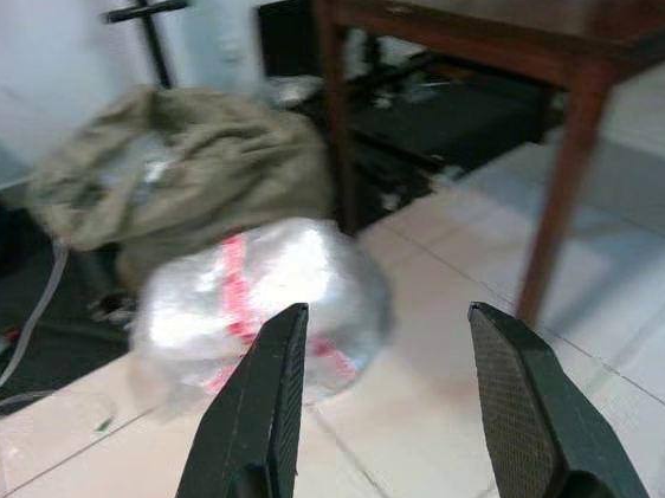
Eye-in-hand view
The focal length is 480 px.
depth at the spot at pixel (159, 150) = 1.079 meters
farther one between the spot at pixel (542, 345) and the spot at pixel (289, 173) = The spot at pixel (289, 173)
the spot at pixel (56, 486) observed depth = 0.885 meters
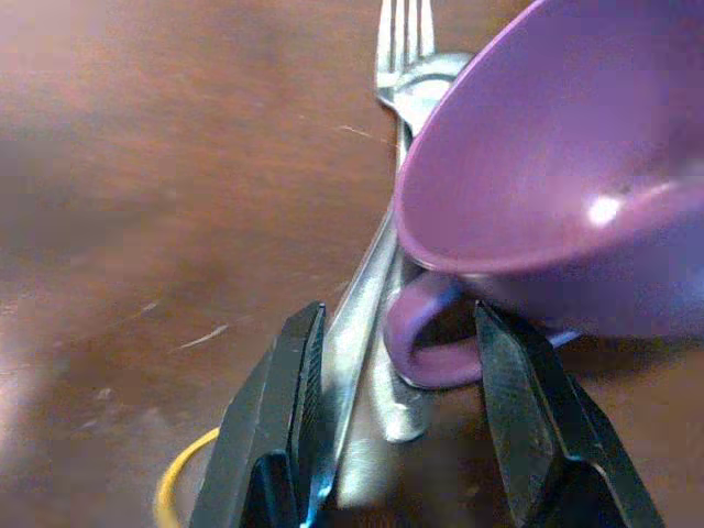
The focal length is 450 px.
depth at the spot at pixel (377, 259) = 0.140 meters
farther one between the spot at pixel (552, 28) and the spot at pixel (263, 477) = The spot at pixel (552, 28)
the spot at pixel (180, 356) observed depth = 0.129 meters
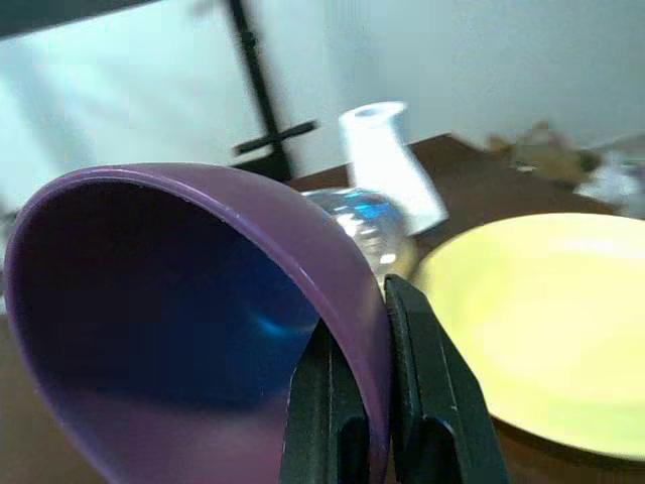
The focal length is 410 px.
depth at the spot at pixel (379, 148) = 0.428 meters
farther one between the spot at pixel (82, 441) and the spot at pixel (17, 250) = The spot at pixel (82, 441)
the spot at pixel (330, 395) observed depth = 0.066 meters
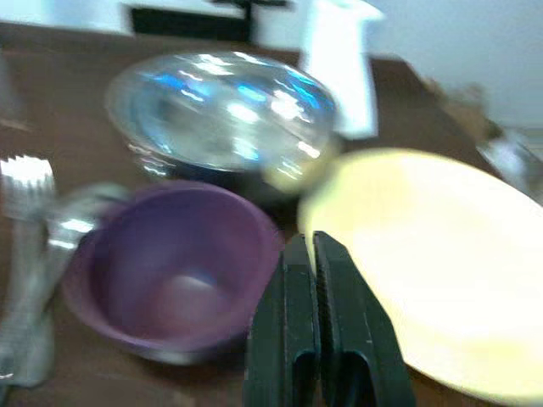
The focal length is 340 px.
depth at the spot at pixel (264, 139) = 0.289 meters
farther one between the spot at pixel (353, 313) and the spot at pixel (215, 146) = The spot at pixel (215, 146)
the spot at pixel (470, 376) observed depth = 0.183 meters
